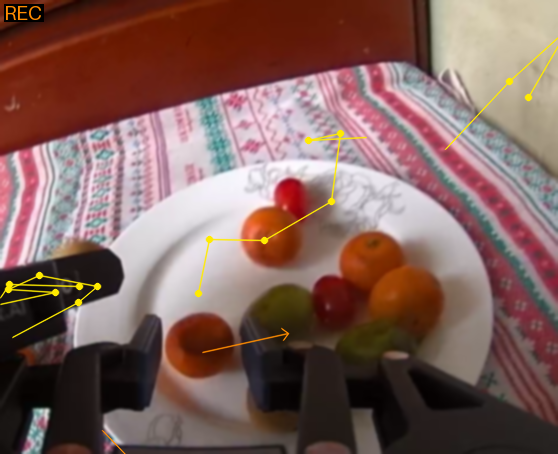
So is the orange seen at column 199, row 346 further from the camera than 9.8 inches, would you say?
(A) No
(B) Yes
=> A
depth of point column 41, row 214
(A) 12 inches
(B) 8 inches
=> A
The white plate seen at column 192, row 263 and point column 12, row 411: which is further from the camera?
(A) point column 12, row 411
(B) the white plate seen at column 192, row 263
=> B
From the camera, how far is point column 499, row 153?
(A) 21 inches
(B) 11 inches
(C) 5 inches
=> B
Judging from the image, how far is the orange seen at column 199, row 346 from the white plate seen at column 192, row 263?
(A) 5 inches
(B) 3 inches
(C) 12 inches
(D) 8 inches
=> B
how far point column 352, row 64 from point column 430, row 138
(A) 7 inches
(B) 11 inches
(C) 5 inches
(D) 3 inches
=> C
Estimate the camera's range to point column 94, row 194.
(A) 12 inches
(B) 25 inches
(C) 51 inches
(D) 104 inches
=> A
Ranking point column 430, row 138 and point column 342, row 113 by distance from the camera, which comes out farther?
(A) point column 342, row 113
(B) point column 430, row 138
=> A
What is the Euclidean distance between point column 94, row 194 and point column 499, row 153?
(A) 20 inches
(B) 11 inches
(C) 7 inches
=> B
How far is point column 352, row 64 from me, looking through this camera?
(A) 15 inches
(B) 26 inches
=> A
